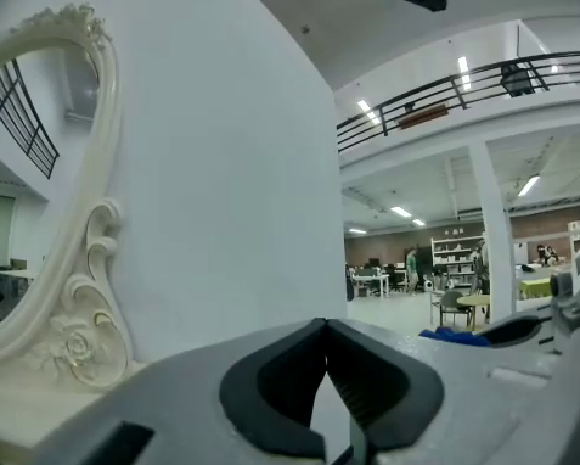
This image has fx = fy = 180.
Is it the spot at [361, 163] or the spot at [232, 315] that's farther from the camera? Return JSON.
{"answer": "spot at [361, 163]"}
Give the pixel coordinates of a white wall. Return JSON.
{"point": [226, 167]}
